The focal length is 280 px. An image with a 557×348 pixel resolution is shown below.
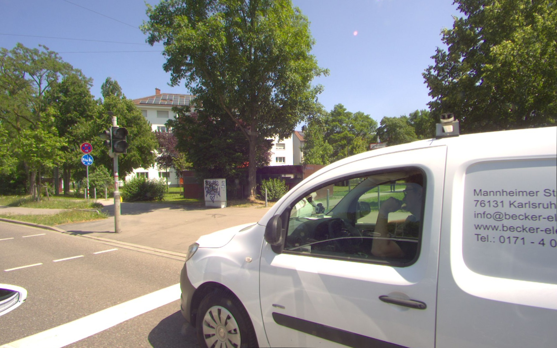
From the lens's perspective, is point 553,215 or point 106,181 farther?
point 106,181

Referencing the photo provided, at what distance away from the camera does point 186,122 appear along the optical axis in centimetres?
1632

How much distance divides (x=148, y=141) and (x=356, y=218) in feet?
97.8

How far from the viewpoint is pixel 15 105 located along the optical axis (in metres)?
26.4

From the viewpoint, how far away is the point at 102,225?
9.79 m

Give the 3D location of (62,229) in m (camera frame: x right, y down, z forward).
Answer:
(-6.99, 1.57, 9.18)

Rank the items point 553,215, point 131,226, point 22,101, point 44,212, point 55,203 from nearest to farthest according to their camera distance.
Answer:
point 553,215 < point 131,226 < point 44,212 < point 55,203 < point 22,101

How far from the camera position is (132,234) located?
813 centimetres

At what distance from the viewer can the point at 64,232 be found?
8.93 metres

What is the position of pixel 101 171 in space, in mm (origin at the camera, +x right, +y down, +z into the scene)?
(-16036, -680, 25725)

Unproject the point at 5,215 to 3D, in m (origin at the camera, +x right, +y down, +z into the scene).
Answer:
(-12.01, 1.51, 12.49)

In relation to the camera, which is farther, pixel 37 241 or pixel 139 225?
pixel 139 225

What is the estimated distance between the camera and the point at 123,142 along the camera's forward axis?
8361 mm

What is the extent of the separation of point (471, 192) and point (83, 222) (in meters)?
12.0

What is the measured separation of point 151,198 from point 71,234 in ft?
38.3

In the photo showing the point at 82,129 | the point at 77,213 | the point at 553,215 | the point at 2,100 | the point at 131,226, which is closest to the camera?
the point at 553,215

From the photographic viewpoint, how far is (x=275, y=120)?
15.4 metres

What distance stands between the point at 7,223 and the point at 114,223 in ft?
16.1

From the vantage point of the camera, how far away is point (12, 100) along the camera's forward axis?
82.5ft

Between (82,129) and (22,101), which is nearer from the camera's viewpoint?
(22,101)

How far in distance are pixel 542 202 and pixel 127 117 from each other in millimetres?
34419

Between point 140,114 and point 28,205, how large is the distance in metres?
14.3

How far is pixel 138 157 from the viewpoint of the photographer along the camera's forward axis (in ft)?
93.6
